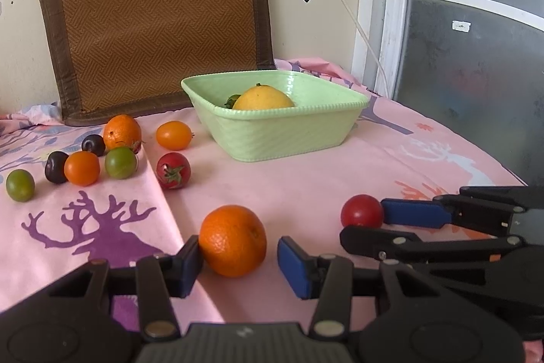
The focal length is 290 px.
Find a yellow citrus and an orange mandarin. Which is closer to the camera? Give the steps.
Yellow citrus: pixel (262, 98), depth: about 24.4 cm
Orange mandarin: pixel (232, 240), depth: about 13.1 cm
Compare the depths: 13.1 < 24.4
Closer to the camera: orange mandarin
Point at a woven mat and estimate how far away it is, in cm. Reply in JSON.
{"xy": [161, 20], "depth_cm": 40.5}
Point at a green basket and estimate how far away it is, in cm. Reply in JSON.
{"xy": [276, 139], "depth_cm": 24.8}
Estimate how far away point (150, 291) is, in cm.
7.7
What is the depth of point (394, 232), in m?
0.141
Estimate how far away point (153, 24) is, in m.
0.403
